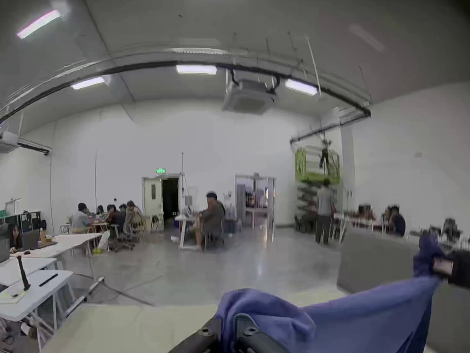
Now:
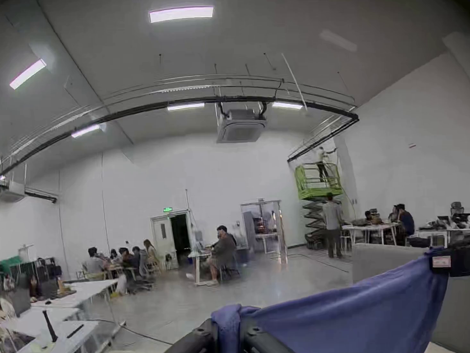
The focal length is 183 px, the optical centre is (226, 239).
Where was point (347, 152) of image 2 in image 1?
[352, 144]
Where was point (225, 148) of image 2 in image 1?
[229, 117]
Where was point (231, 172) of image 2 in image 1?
[231, 142]
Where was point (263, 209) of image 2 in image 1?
[257, 184]
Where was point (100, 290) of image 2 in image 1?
[81, 242]
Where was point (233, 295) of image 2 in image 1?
[216, 264]
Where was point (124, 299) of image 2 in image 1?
[105, 256]
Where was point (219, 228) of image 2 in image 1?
[209, 195]
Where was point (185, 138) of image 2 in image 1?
[190, 101]
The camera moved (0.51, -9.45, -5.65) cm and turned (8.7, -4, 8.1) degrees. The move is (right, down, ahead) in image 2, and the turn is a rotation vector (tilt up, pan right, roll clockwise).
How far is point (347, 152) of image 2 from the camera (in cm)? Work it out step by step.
Match in image 1: (352, 144)
Lens distortion: too large to triangulate
Depth by eye ≈ 625.7 cm
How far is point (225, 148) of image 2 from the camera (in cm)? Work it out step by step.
Match in image 1: (229, 117)
Lens distortion: too large to triangulate
Depth by eye ≈ 687.1 cm
